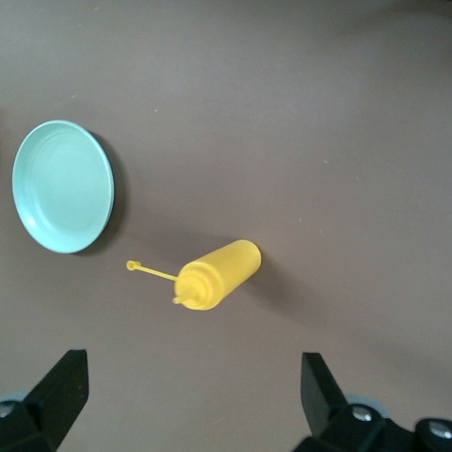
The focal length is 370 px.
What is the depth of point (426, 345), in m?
0.398
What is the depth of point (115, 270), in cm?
55.7
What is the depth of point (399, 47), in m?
0.376
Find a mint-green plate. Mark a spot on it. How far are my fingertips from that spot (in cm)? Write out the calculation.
Where the fingertips would meet: at (197, 360), depth ≈ 16.4 cm
Mint-green plate: at (63, 187), depth ≈ 57.0 cm
Ahead = object depth - fingertip depth = 57.0 - 16.4 = 40.6 cm
Right of the fingertips ≈ -23.7 cm
Down from the fingertips ≈ -12.2 cm
Total distance = sqrt(ahead^2 + right^2 + down^2) = sqrt(40.6^2 + (-23.7)^2 + (-12.2)^2) = 48.6 cm
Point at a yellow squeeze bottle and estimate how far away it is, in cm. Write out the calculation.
Position in the image: (207, 278)
Edge pixels: (194, 261), (203, 309)
Apparent size = sqrt((203 - 194)^2 + (309 - 261)^2) = 49 px
Physical size ≈ 4.6 cm
Distance = focal length * physical size / apparent size = 370 * 4.6 / 49 = 34.7 cm
